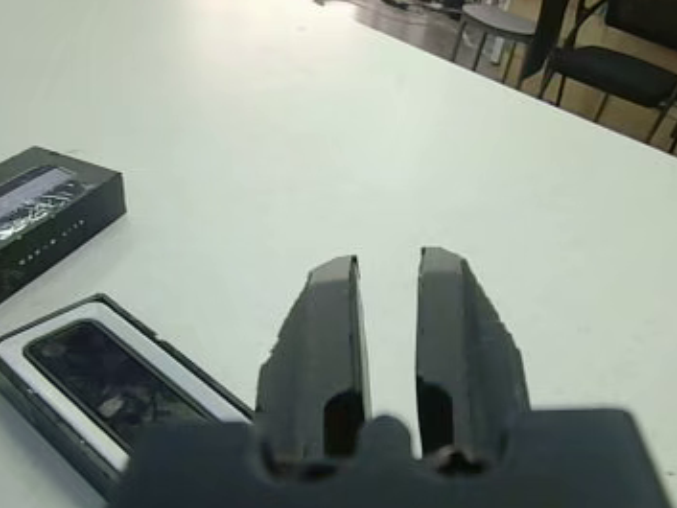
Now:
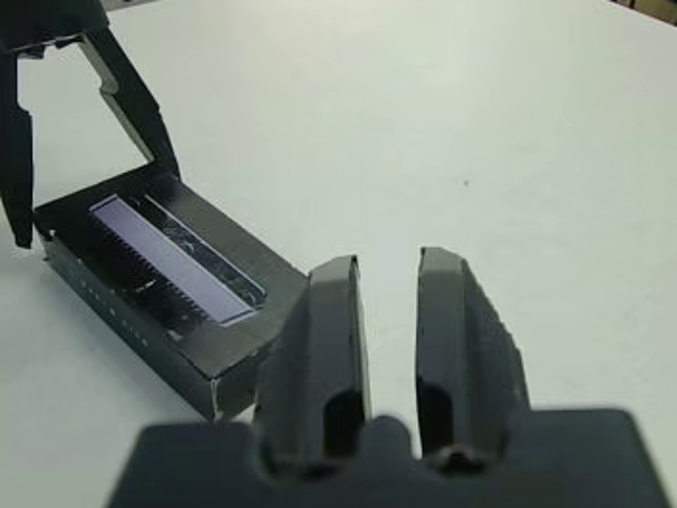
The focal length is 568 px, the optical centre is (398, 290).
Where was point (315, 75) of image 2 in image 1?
[266, 176]
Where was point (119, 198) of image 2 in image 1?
moved
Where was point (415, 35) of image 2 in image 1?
[363, 135]
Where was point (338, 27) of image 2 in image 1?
[289, 126]
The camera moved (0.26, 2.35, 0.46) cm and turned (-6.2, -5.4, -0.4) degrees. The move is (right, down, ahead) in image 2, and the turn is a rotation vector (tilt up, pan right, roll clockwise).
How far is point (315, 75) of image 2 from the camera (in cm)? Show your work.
Same point in image 1: (266, 176)
Lens distortion: small
Without the rotation = (266, 176) rotated by (6.2, 5.4, 0.4) degrees = (320, 112)
Shift in y = 112 - 75 = 37 px
Pixels from centre = 112 - 290 = -178 px
Depth = (focal length * move down - pixels from centre * move ahead) / shift = (568 * 2.35 - (-178) * 0.46) / 37 = (1334.8 - (-81.88)) / 37 = 1416.68 / 37 = 38.3 cm
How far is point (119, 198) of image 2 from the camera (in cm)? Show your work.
Same point in image 1: it moved, so can't triangulate
Estimated depth: about 23.2 cm
